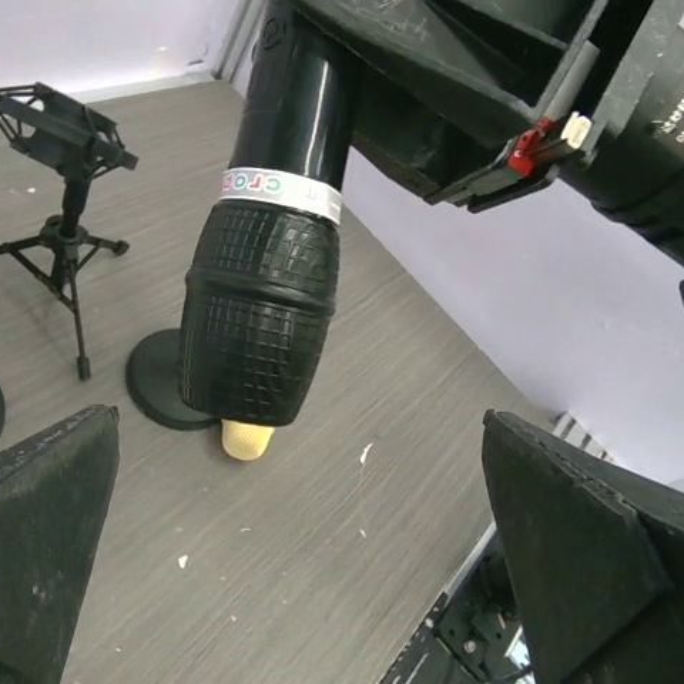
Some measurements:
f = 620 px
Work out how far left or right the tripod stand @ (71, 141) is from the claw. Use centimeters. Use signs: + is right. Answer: -13.2
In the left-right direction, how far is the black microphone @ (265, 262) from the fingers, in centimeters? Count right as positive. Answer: -0.9
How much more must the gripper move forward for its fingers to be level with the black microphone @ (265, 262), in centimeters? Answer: 3.8
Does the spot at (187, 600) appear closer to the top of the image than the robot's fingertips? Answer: no
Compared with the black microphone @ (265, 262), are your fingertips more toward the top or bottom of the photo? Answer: bottom
